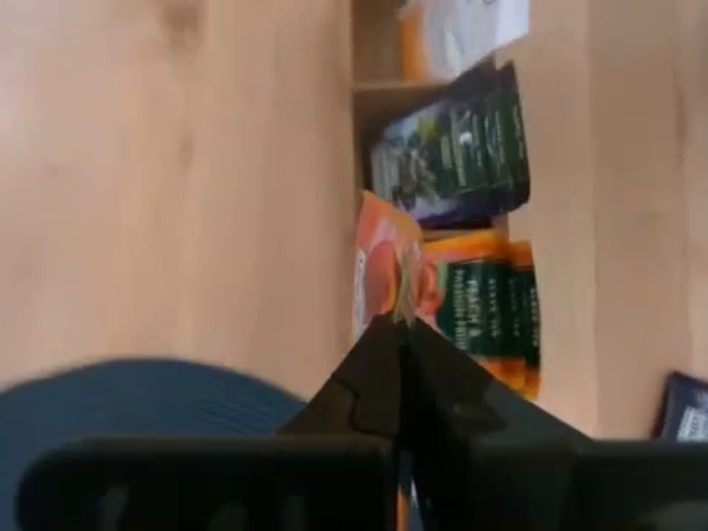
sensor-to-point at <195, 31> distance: 29.9 cm
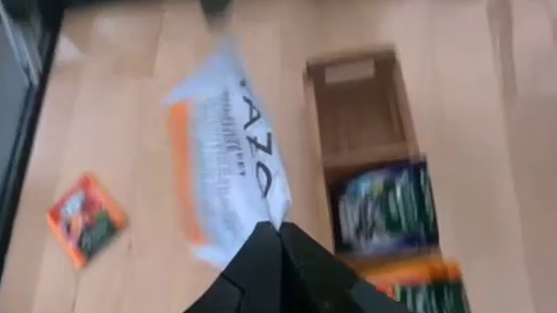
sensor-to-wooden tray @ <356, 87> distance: 38.8 cm
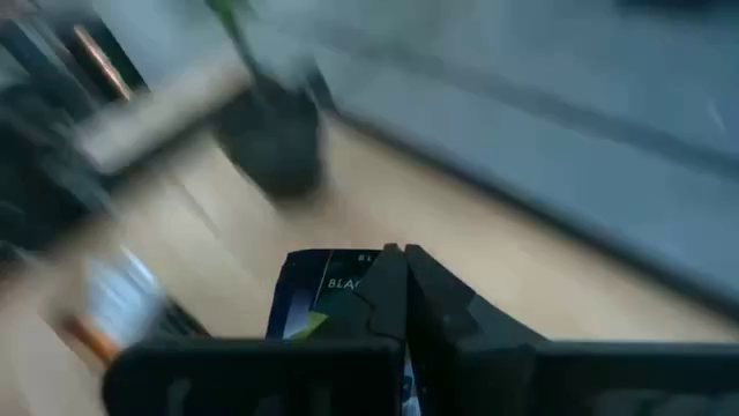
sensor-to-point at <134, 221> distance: 49.5 cm
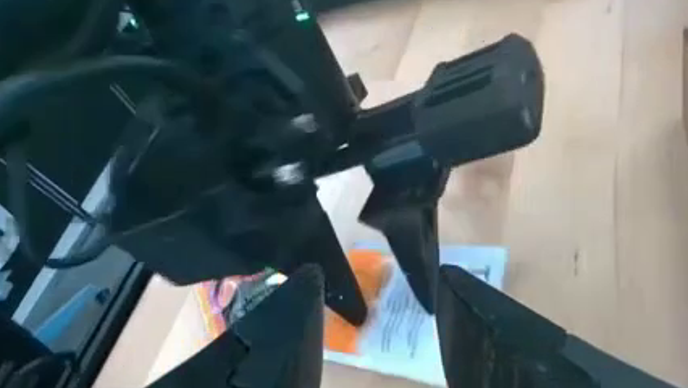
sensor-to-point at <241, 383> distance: 5.9 cm
